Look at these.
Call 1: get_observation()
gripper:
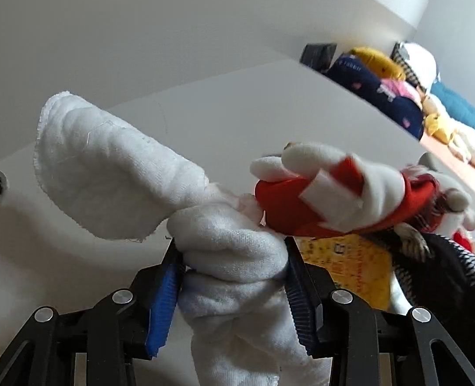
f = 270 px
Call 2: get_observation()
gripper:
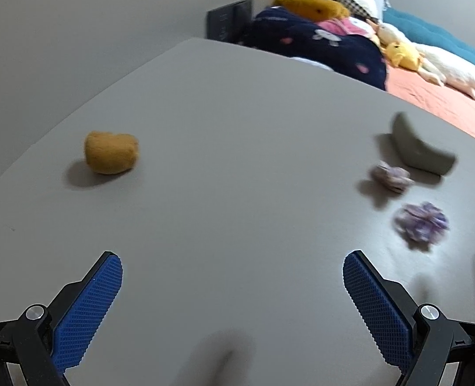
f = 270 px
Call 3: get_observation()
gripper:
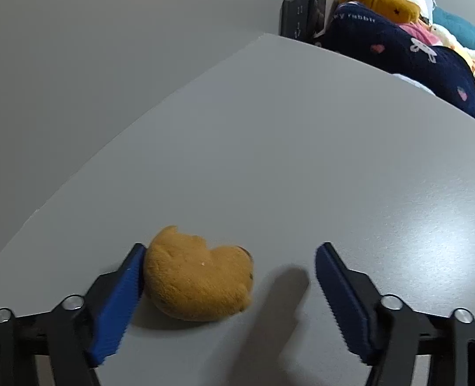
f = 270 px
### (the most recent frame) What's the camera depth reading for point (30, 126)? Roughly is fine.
Depth: 12cm.

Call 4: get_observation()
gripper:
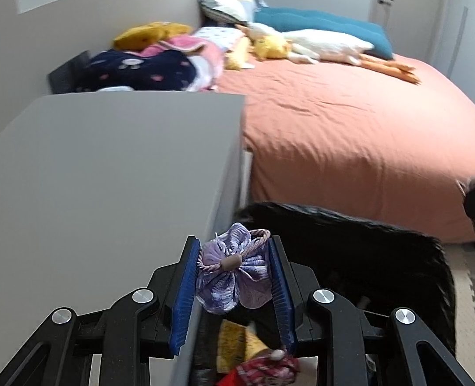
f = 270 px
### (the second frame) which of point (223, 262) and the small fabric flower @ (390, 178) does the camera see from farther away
The more distant is the small fabric flower @ (390, 178).

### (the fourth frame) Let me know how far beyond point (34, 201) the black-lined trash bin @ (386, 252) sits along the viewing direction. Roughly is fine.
The gap is 9cm.

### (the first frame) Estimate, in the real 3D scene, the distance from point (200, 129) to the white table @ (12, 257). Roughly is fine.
Around 23cm, point to point.

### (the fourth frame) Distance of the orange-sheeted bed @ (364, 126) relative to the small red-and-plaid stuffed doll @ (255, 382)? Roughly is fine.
About 95cm.

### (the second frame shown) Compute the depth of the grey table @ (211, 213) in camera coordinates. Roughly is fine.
The depth is 19cm.

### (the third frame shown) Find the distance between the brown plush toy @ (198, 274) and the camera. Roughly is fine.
Close to 10cm.

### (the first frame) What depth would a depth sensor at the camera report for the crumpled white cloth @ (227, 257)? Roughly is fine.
Approximately 10cm.

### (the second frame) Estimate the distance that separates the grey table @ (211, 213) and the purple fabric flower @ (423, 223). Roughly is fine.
Estimated: 17cm.

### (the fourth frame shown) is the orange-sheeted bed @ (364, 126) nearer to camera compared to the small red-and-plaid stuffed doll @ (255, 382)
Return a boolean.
false

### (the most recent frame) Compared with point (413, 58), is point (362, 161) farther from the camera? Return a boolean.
false

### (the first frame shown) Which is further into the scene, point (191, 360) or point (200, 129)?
Point (200, 129), by depth.

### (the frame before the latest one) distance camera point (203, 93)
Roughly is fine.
Roughly 21cm.

